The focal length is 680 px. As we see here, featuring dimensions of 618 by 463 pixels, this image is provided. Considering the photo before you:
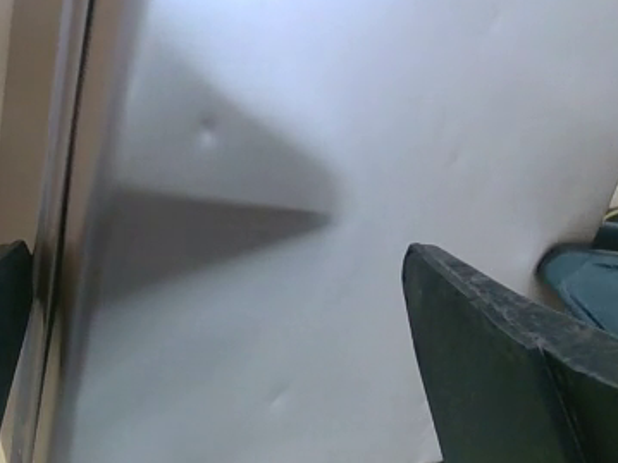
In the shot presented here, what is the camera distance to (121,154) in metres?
0.119

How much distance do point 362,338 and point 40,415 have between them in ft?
0.275

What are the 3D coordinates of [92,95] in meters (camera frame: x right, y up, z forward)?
(-0.039, 0.025, 0.117)

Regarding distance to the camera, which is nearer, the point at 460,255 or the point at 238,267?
the point at 238,267

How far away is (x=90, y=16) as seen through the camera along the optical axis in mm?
115

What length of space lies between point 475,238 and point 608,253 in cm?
5.4

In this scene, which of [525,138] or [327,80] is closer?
[327,80]

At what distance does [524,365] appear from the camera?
94mm

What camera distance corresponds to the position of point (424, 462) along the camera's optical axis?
230 mm

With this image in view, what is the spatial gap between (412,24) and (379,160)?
0.104ft

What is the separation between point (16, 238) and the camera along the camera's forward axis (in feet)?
0.513

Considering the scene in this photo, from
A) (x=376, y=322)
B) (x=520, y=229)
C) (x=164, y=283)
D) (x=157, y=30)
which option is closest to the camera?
(x=157, y=30)

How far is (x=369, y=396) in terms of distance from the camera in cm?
19.7

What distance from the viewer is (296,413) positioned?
0.597 feet

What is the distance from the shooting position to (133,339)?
139mm

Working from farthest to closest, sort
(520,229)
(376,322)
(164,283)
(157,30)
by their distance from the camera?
(520,229), (376,322), (164,283), (157,30)

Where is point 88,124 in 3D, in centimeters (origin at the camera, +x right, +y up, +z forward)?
(-4.0, 2.0, 11.9)

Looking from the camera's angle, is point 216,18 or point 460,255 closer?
point 216,18

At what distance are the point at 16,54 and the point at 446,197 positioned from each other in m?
0.116

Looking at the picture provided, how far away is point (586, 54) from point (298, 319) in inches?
4.23

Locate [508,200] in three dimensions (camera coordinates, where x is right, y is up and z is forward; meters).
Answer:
(0.057, 0.009, 0.198)

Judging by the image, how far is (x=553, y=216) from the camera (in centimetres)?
21.7

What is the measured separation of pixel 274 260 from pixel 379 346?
0.053m
